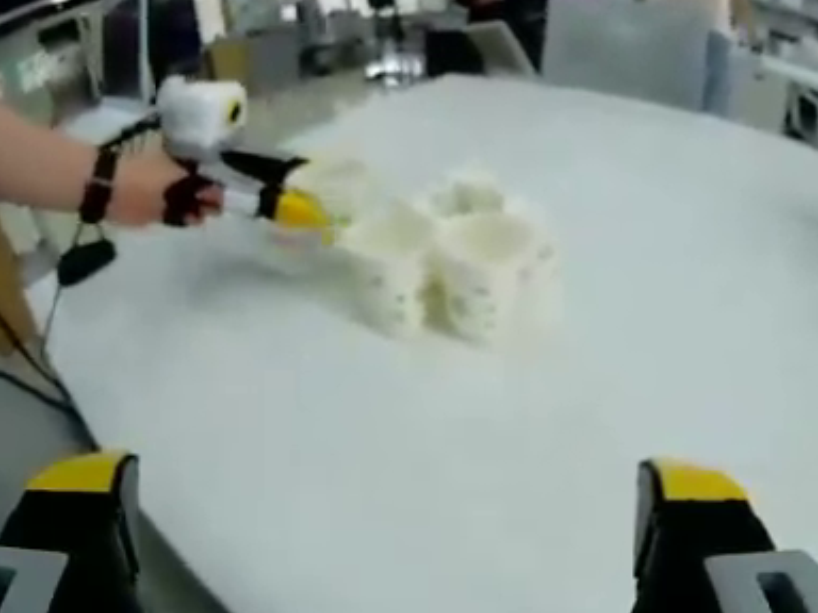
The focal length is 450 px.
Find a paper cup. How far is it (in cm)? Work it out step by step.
Pixel: (386, 247)
Edge pixels: (386, 209), (386, 330)
Size in pixels = 330 - 209 = 121 px
Physical size ≈ 10.2 cm
Distance = focal length · physical size / size in pixels = 450 · 10.2 / 121 = 37.9 cm
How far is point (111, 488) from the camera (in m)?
0.078
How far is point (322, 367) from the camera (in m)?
0.358
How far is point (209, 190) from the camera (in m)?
0.387
